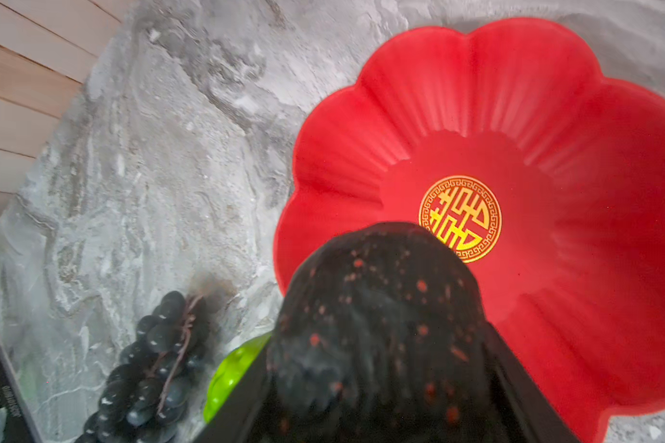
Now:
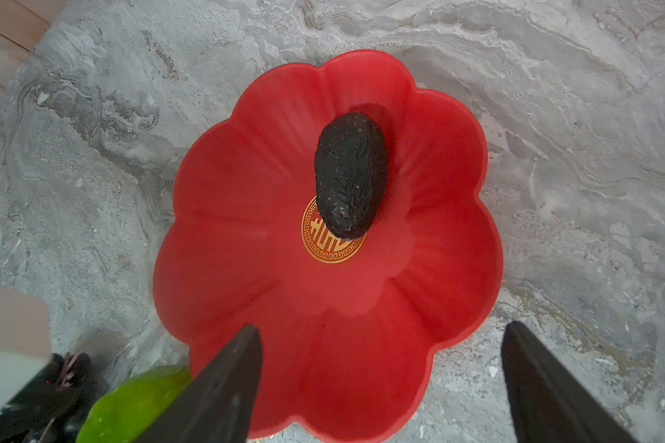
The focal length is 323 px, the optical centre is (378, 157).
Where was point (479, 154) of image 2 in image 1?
out of view
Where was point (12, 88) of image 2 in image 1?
[127, 22]
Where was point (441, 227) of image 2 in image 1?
[607, 252]
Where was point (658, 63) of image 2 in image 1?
out of view
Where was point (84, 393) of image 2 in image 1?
[200, 332]
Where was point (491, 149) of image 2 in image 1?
out of view
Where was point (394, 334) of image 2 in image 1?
[535, 364]
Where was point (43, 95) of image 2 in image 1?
[155, 33]
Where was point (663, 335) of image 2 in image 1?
out of view
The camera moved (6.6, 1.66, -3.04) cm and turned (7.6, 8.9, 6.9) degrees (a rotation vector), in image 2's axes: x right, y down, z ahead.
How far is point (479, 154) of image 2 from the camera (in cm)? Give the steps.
In image 1: out of view, so can't triangulate
Estimated depth ≈ 21.0 cm
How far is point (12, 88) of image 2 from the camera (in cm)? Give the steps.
In image 1: (127, 22)
Lens distortion: small, but non-square pixels can throw off triangulation
Estimated depth ≈ 47.5 cm
